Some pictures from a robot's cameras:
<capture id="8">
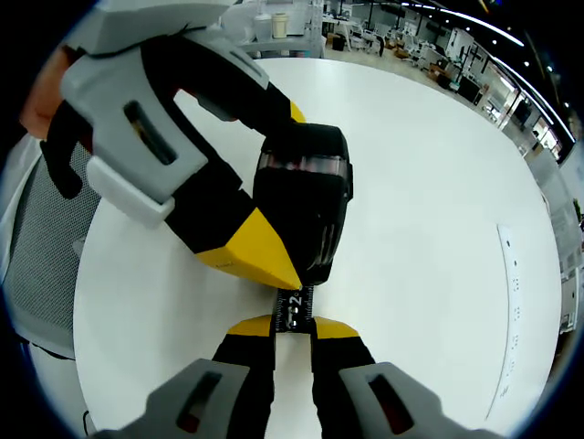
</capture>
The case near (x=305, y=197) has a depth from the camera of 0.08m.
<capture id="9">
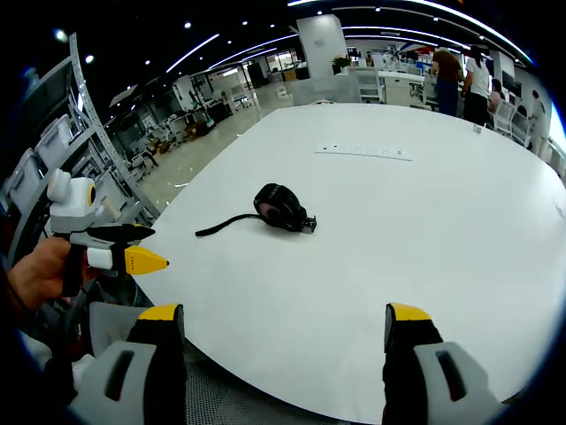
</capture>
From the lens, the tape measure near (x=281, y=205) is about 0.32m away.
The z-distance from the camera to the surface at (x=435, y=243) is 0.25m.
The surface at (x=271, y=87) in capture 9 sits 4.88m from the camera.
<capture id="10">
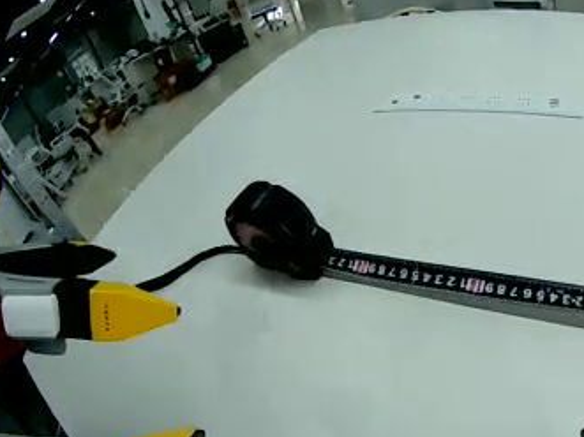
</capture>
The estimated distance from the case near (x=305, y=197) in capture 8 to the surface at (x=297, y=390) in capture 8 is 0.13m.
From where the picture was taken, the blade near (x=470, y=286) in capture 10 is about 0.25m away.
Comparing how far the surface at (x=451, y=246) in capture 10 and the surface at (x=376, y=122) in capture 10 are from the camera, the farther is the surface at (x=376, y=122) in capture 10.
